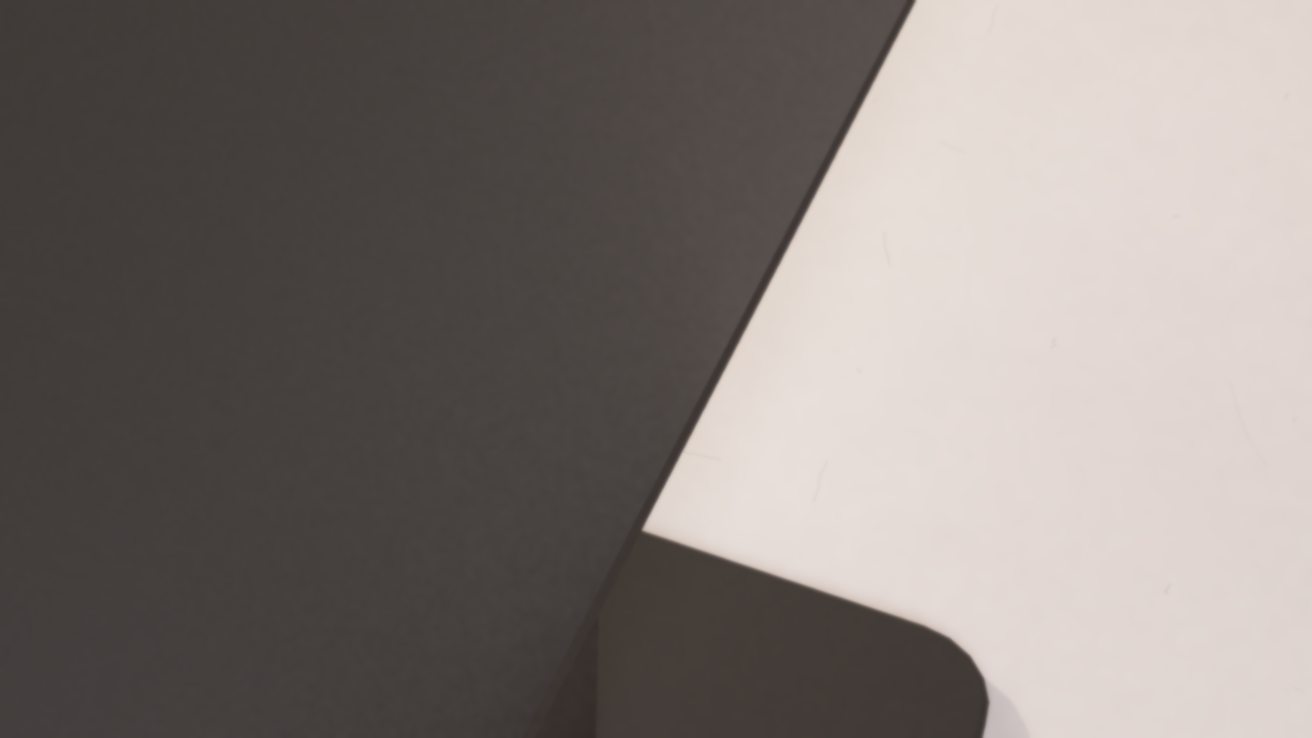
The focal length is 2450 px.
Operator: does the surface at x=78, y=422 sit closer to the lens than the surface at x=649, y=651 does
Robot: yes
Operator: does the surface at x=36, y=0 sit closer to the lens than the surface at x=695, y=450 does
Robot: yes
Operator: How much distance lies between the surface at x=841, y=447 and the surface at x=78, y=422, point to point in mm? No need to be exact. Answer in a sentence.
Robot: In the real scene, the surface at x=841, y=447 and the surface at x=78, y=422 are separated by 479 millimetres, point to point.
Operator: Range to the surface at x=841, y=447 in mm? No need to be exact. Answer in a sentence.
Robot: The surface at x=841, y=447 appears at a camera distance of 736 millimetres.
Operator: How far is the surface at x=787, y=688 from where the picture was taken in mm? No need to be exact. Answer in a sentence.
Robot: By my estimate, the surface at x=787, y=688 is 665 millimetres from the camera.
